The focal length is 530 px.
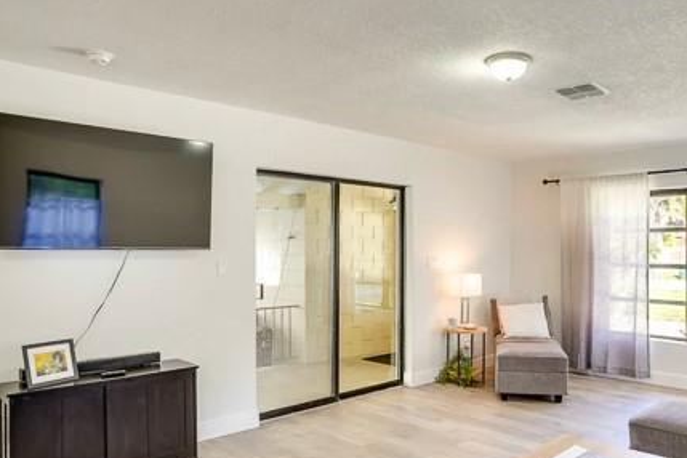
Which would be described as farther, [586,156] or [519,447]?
[586,156]

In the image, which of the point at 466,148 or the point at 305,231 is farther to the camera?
the point at 466,148

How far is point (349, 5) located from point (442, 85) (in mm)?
1304

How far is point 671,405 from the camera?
3068 mm

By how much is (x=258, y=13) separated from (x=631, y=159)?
4725mm

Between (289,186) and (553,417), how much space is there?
9.99ft

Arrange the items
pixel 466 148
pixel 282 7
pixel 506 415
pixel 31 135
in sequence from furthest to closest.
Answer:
pixel 466 148, pixel 506 415, pixel 31 135, pixel 282 7

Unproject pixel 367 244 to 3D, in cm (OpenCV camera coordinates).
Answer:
(26, 15, 539)

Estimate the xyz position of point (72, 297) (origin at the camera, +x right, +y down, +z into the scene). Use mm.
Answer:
(-1702, 436, 3616)

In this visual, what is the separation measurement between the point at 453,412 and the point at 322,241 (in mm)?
1943

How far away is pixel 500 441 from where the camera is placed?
3.85 meters

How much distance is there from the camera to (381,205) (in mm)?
5525

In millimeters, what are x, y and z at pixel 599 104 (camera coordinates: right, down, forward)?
(1961, -950, 3867)

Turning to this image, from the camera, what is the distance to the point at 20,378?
336cm

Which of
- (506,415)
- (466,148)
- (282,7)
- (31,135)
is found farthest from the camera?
(466,148)

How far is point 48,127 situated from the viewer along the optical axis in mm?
3402

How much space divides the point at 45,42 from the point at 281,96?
1453 mm

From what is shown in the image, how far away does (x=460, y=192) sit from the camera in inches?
240

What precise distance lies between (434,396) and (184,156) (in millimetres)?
3186

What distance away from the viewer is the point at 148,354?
3713mm

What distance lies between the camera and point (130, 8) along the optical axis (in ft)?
8.40

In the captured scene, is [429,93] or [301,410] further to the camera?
[301,410]

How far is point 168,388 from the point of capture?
3.65m
